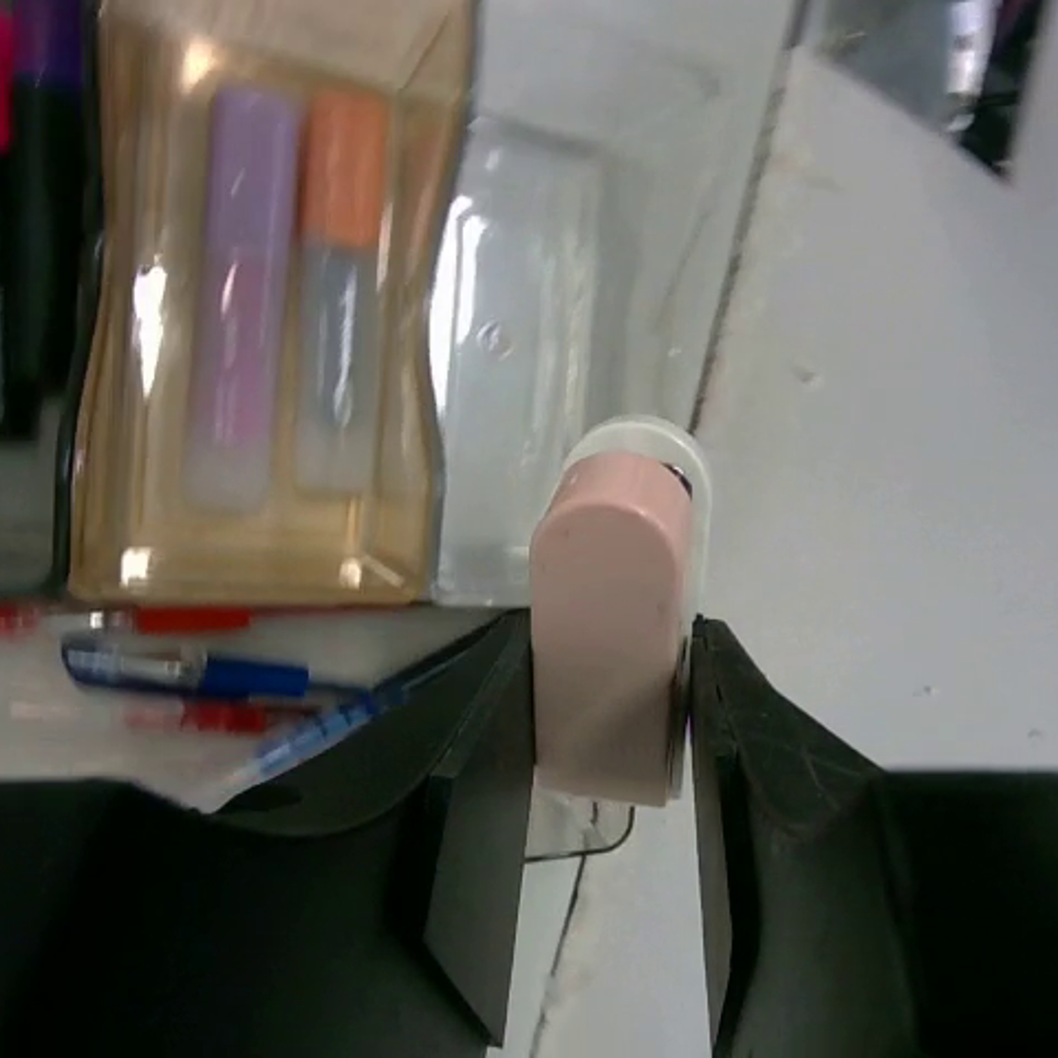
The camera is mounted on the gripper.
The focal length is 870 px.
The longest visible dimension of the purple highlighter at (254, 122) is 0.118 m.
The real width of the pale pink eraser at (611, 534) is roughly 0.023 m.
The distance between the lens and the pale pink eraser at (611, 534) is 0.118 m.
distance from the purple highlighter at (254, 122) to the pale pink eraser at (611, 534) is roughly 0.197 m
